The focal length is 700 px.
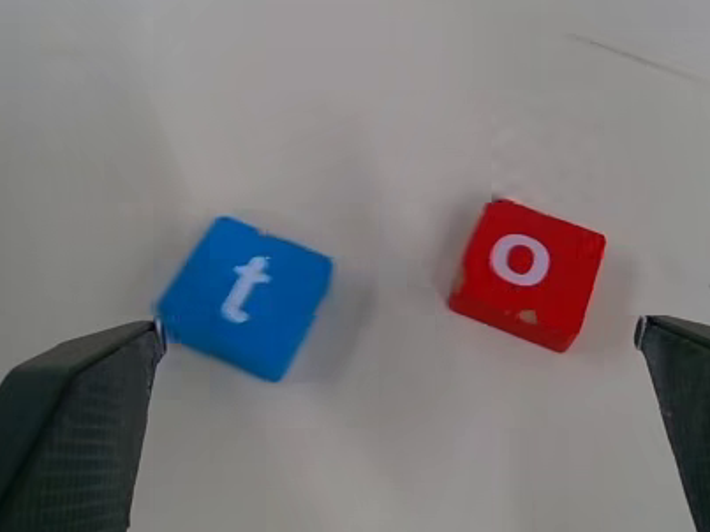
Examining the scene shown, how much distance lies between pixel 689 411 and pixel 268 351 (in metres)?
0.089

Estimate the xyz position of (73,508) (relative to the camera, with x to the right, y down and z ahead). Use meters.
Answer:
(-0.029, 0.025, 0.071)

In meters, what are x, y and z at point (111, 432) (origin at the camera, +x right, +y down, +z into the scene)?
(-0.029, 0.020, 0.083)

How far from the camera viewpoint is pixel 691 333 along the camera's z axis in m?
0.089

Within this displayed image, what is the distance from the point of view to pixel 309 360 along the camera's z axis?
0.526ft

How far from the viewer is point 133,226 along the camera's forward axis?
17.4 cm

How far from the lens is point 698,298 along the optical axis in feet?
0.554

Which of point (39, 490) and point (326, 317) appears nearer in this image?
point (39, 490)

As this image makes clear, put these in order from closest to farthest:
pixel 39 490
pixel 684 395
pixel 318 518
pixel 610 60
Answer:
pixel 39 490
pixel 684 395
pixel 318 518
pixel 610 60

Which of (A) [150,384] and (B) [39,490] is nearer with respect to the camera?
(B) [39,490]

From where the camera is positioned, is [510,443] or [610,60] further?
[610,60]

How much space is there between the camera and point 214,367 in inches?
6.24

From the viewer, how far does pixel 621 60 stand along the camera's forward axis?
0.205m

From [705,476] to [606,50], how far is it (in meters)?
0.157

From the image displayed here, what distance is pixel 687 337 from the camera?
89 mm

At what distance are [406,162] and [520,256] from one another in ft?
0.136

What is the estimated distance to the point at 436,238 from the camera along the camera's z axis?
0.176 m

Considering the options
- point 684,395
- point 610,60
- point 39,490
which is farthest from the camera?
point 610,60

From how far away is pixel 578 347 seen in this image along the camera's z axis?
16.3 centimetres

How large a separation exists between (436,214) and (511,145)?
0.031 meters

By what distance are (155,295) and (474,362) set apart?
0.077 m

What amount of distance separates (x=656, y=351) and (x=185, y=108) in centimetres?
14.0

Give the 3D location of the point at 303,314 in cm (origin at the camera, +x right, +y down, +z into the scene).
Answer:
(-1.1, 1.1, 15.7)
